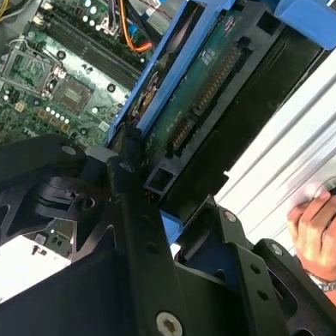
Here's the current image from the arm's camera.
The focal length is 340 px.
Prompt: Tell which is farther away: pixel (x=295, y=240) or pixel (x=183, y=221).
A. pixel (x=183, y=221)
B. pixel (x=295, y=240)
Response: B

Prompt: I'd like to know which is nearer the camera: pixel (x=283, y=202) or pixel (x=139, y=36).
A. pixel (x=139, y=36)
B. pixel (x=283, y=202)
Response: A

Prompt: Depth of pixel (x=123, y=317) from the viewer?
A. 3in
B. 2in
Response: A

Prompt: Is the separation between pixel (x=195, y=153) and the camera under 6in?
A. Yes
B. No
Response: A

